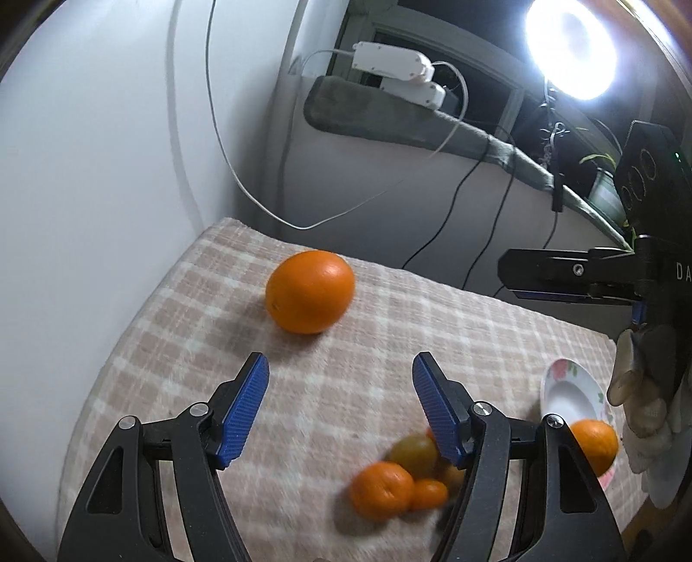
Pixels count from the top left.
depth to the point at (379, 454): 15.7cm.
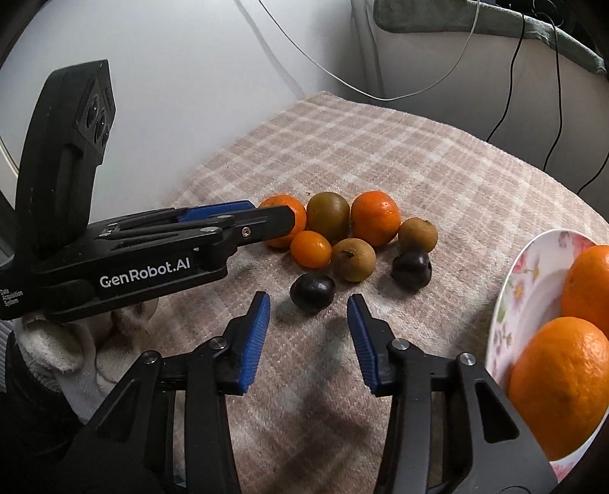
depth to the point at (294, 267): 16.1cm.
